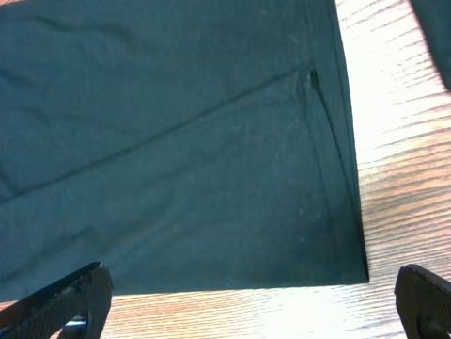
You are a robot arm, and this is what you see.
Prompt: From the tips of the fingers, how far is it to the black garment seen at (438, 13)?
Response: My estimate: 22.1 centimeters.

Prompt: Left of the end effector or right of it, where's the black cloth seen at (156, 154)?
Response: Looks like left.

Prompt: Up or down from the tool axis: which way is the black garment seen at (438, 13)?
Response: The gripper should go up.

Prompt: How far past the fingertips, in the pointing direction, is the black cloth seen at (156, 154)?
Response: I'd say 19.6 centimeters.

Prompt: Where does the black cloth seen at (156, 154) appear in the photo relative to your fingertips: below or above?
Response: The black cloth seen at (156, 154) appears above the fingertips in the photo.

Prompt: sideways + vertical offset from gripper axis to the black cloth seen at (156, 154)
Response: Go 9.3 centimeters to the left and 3.8 centimeters down.

